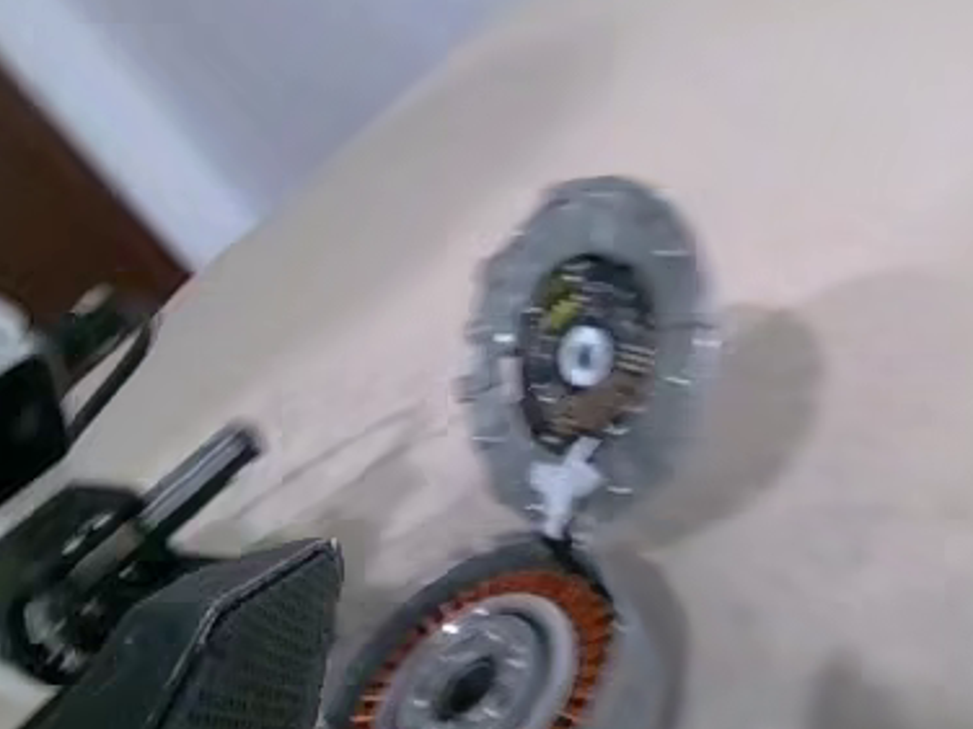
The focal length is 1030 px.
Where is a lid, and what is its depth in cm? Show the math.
Position in the image: (593, 329)
Opposite edges: (541, 531), (633, 181)
Size in the image = sqrt((633 - 541)^2 + (531 - 181)^2) = 362 px
True size ≈ 9.2 cm
Depth = focal length * true size / size in the image = 1030 * 9.2 / 362 = 26.2 cm
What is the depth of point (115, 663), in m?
0.07
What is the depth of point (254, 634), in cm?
8.1
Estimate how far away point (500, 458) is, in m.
0.29
